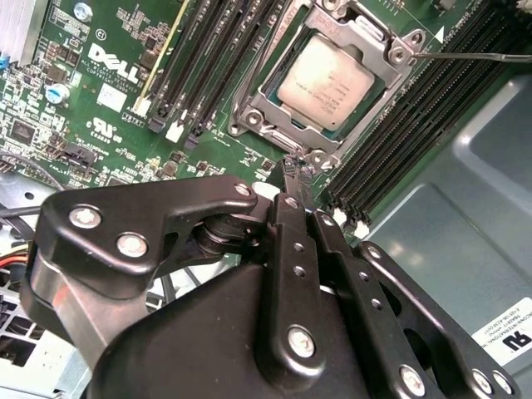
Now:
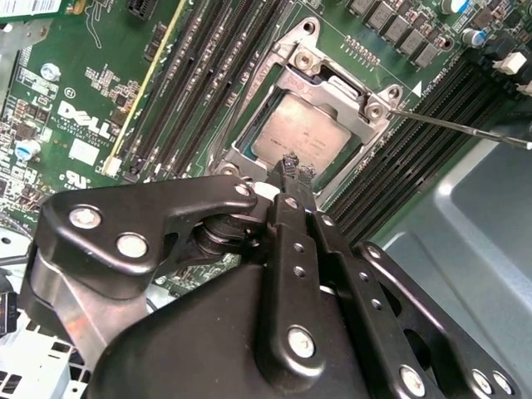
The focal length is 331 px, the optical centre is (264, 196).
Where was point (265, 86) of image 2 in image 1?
[292, 29]
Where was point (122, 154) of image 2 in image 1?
[151, 97]
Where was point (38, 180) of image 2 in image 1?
[65, 128]
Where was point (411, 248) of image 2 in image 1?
[431, 198]
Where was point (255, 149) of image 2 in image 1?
[281, 93]
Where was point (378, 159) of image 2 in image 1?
[399, 107]
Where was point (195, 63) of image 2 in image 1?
[225, 4]
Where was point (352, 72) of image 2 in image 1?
[377, 16]
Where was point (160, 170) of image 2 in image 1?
[187, 116]
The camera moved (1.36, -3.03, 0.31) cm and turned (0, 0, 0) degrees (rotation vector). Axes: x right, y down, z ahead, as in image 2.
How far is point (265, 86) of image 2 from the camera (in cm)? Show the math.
Match in image 1: (292, 29)
Lens distortion: small
Without the rotation = (292, 29) rotated by (0, 0, 0) degrees = (292, 29)
Parallax in y = 29 - 86 = -57 px
Pixels from centre = 29 - 196 = -167 px
Depth = (focal length * move down - pixels from centre * move ahead) / parallax = (331 * (-3.03) - (-167) * 0.31) / (-57) = (-1002.93 - (-51.77)) / (-57) = -951.16 / (-57) = 16.7 cm
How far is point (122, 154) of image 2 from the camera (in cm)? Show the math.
Match in image 1: (151, 97)
Lens distortion: small
Without the rotation = (151, 97) rotated by (0, 0, 0) degrees = (151, 97)
Parallax in y = 97 - 154 = -57 px
Pixels from centre = 97 - 196 = -99 px
Depth = (focal length * move down - pixels from centre * move ahead) / parallax = (331 * (-3.03) - (-99) * 0.31) / (-57) = (-1002.93 - (-30.69)) / (-57) = -972.24 / (-57) = 17.1 cm
